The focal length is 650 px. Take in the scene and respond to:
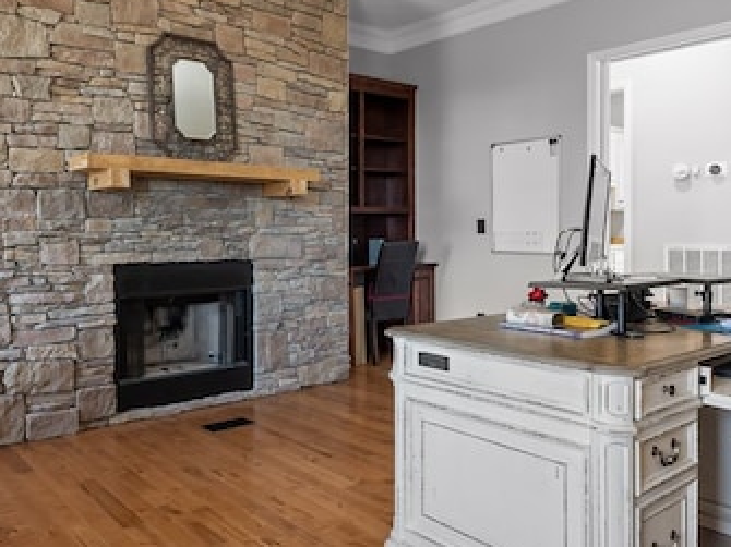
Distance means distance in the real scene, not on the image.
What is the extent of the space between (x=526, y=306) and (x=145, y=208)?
2.25 m

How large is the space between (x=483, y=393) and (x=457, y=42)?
4.50 meters

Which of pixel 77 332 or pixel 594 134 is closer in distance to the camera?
pixel 77 332

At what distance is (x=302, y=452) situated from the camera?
329cm

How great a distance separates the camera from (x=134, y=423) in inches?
142

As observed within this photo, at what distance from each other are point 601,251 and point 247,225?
239cm

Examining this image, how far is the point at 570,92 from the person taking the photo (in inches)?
200

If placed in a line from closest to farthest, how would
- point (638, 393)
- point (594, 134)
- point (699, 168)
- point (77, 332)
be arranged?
point (638, 393), point (77, 332), point (594, 134), point (699, 168)

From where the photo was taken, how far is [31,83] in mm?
3084

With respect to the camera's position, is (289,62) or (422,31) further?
(422,31)

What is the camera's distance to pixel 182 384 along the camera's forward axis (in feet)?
12.7

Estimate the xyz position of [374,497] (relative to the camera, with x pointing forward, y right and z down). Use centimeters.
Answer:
(279, 1, 92)

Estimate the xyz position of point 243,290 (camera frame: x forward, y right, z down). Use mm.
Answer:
(4167, -816, 110)

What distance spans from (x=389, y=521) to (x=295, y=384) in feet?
6.51

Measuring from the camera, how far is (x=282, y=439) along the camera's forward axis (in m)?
3.47

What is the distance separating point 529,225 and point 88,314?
3.46 m

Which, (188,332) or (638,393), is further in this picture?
(188,332)

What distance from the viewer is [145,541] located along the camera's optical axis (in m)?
2.29

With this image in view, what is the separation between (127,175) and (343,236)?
1.89 metres

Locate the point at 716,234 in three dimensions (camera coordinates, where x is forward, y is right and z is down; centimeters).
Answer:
(588, 284, -36)

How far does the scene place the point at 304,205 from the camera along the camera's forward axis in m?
4.49

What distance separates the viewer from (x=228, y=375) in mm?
4105

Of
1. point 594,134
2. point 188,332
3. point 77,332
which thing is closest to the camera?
point 77,332
